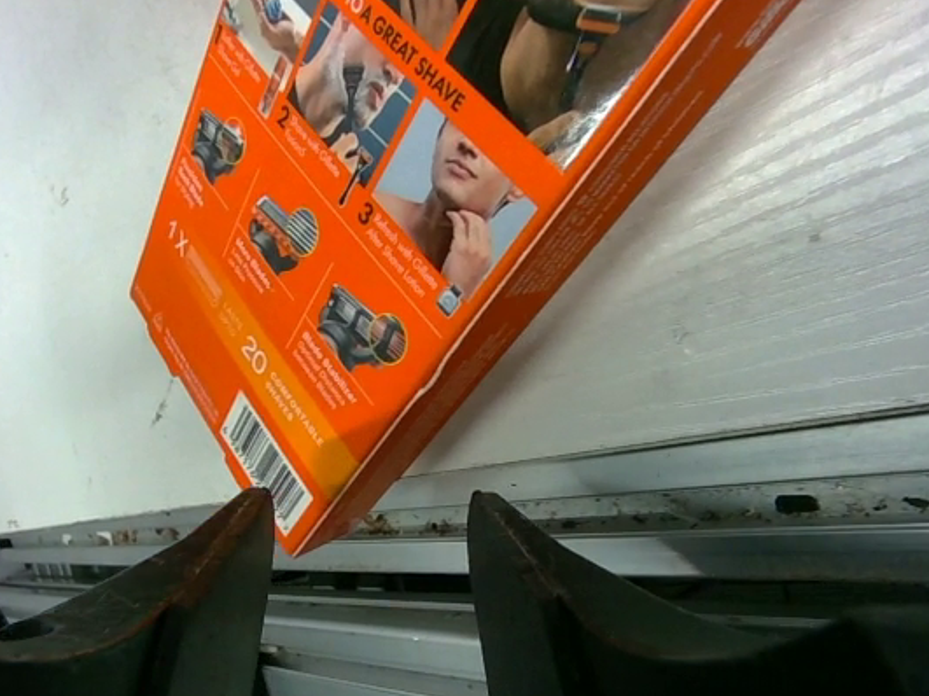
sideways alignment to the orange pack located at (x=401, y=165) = 0.8 centimeters right
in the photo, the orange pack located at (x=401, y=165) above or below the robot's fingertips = above
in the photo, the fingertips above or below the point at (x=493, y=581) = above
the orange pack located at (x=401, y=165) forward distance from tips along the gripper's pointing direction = 3.3 centimeters
